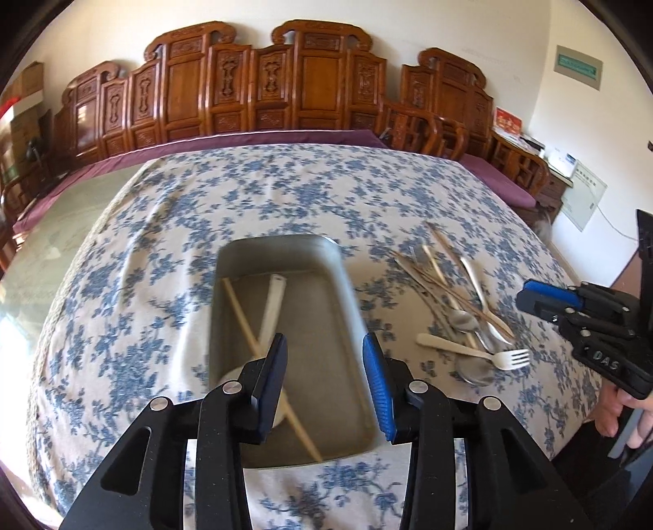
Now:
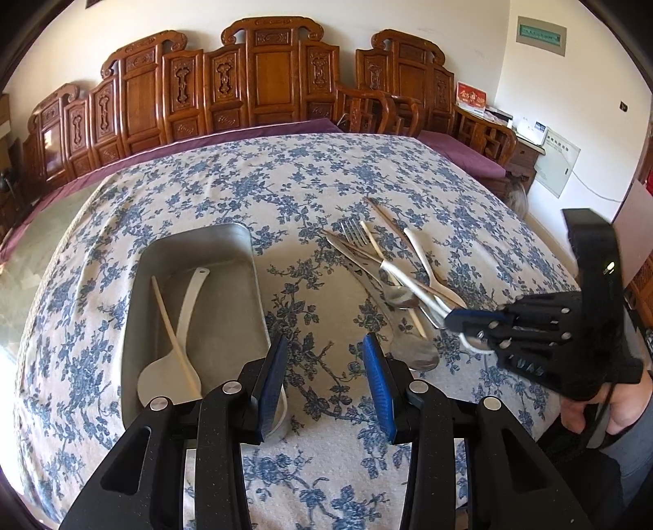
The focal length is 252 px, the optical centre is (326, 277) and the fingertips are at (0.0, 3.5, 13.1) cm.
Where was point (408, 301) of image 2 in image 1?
[473, 326]
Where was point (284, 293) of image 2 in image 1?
[362, 309]
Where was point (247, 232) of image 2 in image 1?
[335, 247]
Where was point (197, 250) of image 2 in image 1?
[273, 256]
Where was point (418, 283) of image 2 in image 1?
[474, 310]
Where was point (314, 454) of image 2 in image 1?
[390, 461]
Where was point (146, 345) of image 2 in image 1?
[220, 351]
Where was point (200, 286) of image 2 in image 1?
[281, 295]
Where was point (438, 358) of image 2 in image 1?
[492, 379]
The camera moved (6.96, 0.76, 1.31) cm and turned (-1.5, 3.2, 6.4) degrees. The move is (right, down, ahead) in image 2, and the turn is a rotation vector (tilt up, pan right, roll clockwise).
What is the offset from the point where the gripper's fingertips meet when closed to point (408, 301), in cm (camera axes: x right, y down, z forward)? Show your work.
Match in image 1: (473, 326)
Lens distortion: too large to triangulate
Depth by eye ≈ 25.6 cm
Right of the camera ≈ 8.7 cm
Down from the camera ≈ 2.5 cm
Offset = (right, down, depth) − fingertips = (8.7, 2.5, 25.6) − (0.0, 3.5, 13.1) = (8.7, -1.0, 12.5) cm
If I closed now, would that point be between the fingertips? no
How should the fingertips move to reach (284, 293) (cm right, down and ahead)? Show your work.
Match in image 1: (362, 309)
Lens distortion: small
Without the rotation = (362, 309) rotated by (1.5, -3.2, -6.4) degrees = (351, 299)
Parallax in x = 351 − 284 = 67 px
Pixels from centre = 351 − 326 = 25 px
Depth = (focal length × move right − pixels from centre × move ahead) / parallax = (252 × 6.96 − 25 × 1.31) / 67 = (1753.92 − 32.75) / 67 = 1721.17 / 67 = 25.7 cm
Right of the camera = (x − centre x) × depth / focal length = (284 − 326) × 25.7 / 252 = -4.3 cm
Down from the camera = (y − centre y) × depth / focal length = (293 − 277) × 25.7 / 252 = 1.6 cm
Offset = (right, down, depth) − fingertips = (-4.3, 1.6, 25.7) − (0.0, 3.5, 13.1) = (-4.3, -1.9, 12.6) cm
If I closed now, would that point be between the fingertips? no
